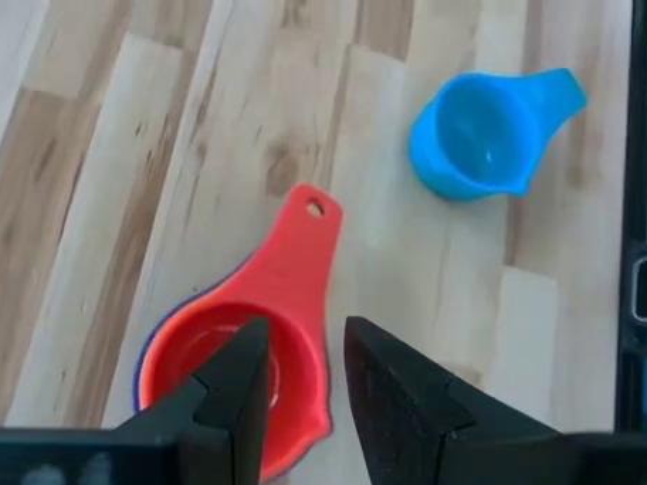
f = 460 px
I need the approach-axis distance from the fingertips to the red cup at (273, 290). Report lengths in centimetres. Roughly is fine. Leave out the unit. 9
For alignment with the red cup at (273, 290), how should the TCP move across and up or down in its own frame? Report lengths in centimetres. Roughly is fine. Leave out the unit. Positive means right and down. -1, 3
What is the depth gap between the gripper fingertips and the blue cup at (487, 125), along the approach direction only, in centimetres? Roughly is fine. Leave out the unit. 21
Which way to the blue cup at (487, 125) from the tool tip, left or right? right
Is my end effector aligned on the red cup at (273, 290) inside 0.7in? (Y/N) N
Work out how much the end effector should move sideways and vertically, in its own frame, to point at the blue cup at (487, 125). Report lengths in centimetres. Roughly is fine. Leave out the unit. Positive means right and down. 13, -4
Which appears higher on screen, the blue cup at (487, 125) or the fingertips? the blue cup at (487, 125)
